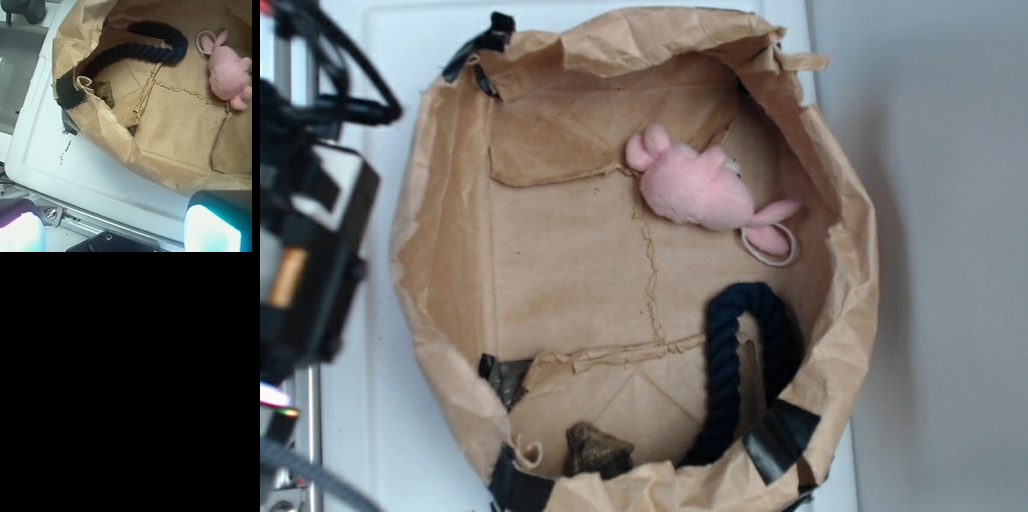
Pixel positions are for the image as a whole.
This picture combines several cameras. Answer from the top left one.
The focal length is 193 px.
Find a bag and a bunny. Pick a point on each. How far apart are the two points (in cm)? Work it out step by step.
Bag: pixel (98, 126), depth ≈ 13.9 cm
Bunny: pixel (228, 76), depth ≈ 21.0 cm
Difference across the image ≈ 15.7 cm
Depth difference = 21.0 - 13.9 = 7.1 cm
Total distance = √(difference across the image² + depth difference²) = √(15.7² + 7.1²) = 17.2 cm
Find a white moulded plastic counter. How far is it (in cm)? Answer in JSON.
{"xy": [45, 157], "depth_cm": 27.3}
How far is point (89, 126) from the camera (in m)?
0.15
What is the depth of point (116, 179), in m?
0.26
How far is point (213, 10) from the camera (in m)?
0.22
